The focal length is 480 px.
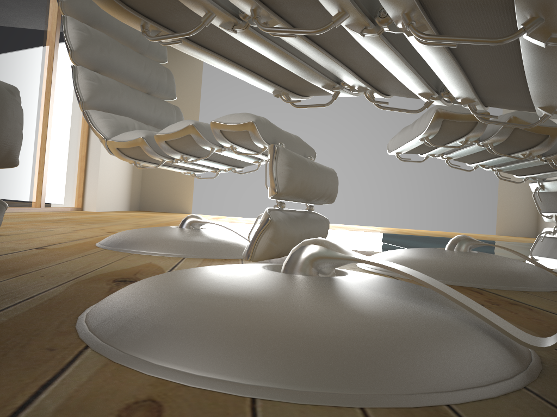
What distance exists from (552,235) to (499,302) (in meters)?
0.74

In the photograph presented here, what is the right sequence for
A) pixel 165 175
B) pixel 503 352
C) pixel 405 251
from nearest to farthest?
1. pixel 503 352
2. pixel 405 251
3. pixel 165 175

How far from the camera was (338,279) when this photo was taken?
57cm

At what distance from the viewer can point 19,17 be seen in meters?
3.22

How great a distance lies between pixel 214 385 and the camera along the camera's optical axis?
14.7 inches

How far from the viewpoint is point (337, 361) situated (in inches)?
15.3

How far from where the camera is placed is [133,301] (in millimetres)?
515

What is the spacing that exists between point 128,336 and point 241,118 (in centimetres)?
82

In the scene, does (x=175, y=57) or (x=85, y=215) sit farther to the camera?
(x=175, y=57)

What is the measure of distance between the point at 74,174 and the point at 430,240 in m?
3.22

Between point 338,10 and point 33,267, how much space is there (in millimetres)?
777

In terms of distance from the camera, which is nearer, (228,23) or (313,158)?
(228,23)

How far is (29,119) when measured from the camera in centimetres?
348

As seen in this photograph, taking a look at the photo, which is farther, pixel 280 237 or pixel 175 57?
pixel 175 57

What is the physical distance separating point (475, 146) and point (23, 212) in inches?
124

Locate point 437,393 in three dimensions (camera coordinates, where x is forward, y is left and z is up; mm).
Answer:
(382, -126, -158)

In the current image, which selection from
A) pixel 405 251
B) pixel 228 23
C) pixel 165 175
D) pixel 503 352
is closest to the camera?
pixel 503 352

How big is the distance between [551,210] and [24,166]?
3.32 metres

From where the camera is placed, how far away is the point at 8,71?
123 inches

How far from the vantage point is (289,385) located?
37cm

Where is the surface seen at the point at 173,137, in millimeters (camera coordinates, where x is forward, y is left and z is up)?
(1259, 275, 149)

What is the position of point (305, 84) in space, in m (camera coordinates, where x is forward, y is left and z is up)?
(0.80, -0.04, 0.18)

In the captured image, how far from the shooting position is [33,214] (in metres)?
3.16
